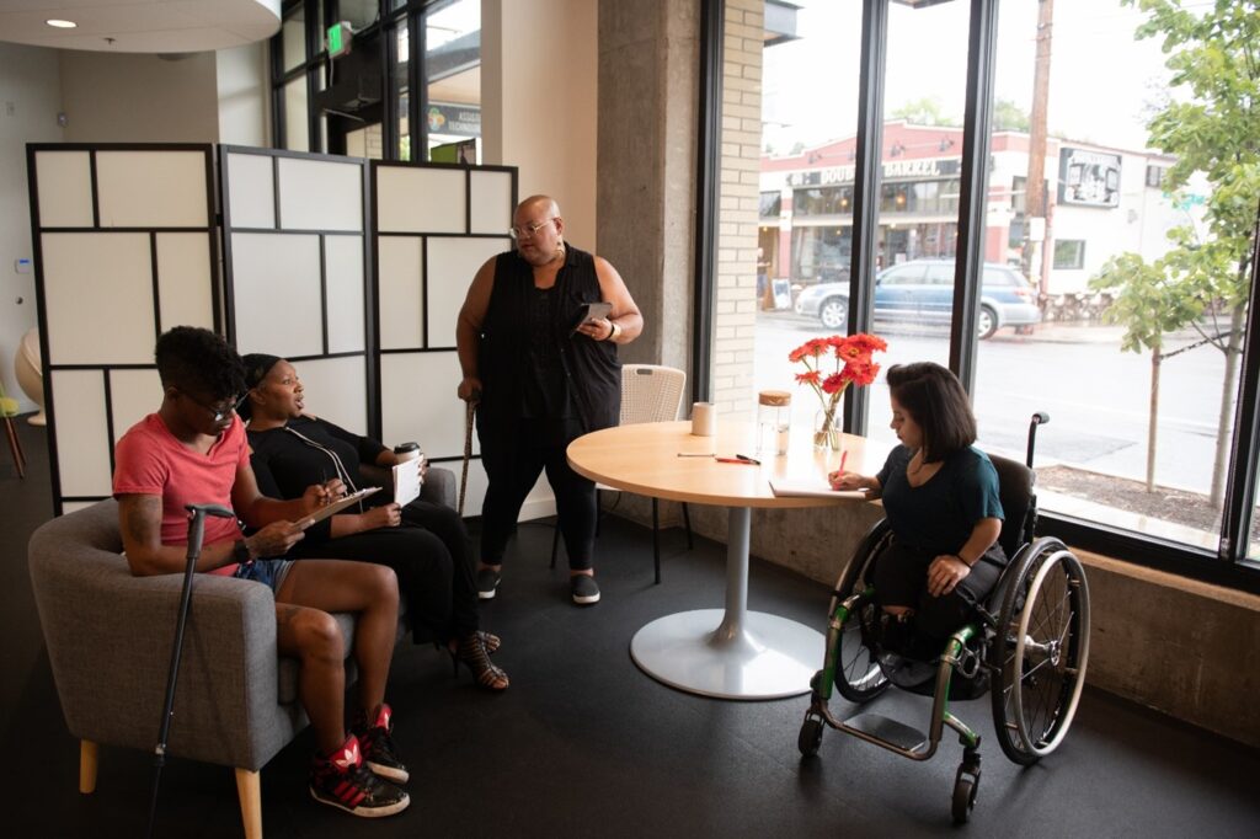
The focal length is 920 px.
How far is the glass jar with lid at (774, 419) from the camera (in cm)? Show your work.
Edges: (775, 389), (771, 456)
True size ≈ 22.4 cm
Size in the image = √((775 − 771)² + (456 − 389)²) = 67 px
Distance = focal length × true size / size in the image = 920 × 22.4 / 67 = 307.6 cm
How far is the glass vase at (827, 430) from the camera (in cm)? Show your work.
Edges: (839, 404), (836, 451)
True size ≈ 15.9 cm
Size in the image = √((839 − 836)² + (451 − 404)²) = 47 px
Distance = focal length × true size / size in the image = 920 × 15.9 / 47 = 311.2 cm
